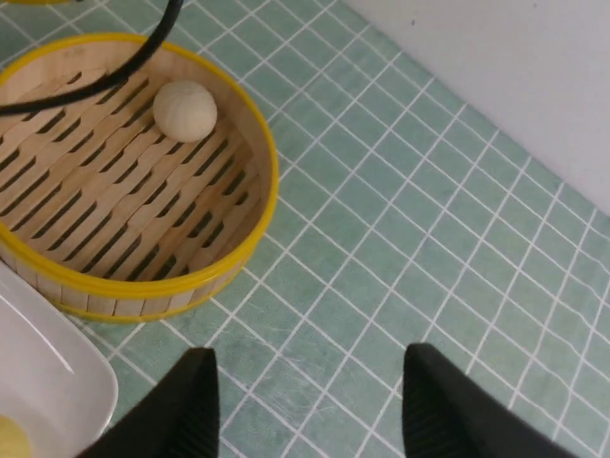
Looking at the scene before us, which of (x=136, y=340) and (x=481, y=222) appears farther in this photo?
(x=481, y=222)

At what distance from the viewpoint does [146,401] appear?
92mm

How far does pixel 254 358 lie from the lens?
45.6 cm

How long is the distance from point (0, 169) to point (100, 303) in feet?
0.434

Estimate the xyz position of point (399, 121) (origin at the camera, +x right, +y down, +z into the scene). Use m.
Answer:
(0.102, -0.117, 0.634)

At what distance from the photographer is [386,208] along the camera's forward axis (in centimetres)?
57.2

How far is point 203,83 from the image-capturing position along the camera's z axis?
502 mm

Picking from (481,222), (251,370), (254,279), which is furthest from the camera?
(481,222)

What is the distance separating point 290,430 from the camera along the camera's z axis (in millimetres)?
439

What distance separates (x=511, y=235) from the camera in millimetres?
614

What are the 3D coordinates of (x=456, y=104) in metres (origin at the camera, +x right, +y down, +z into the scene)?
(0.175, -0.144, 0.679)

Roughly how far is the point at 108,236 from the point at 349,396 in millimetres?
229

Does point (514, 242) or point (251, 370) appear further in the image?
point (514, 242)

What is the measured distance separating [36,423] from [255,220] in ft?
0.681

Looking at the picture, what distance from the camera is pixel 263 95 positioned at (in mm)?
584

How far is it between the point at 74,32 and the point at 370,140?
1.004ft

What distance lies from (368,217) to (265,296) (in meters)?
0.140

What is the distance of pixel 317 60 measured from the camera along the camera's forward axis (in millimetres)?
633

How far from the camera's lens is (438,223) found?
58.7 cm

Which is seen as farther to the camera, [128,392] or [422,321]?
[422,321]

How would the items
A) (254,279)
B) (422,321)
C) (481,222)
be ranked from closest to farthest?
(254,279)
(422,321)
(481,222)

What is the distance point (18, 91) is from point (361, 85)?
13.75 inches

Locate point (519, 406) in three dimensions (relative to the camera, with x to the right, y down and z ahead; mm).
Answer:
(191, 159, 521)
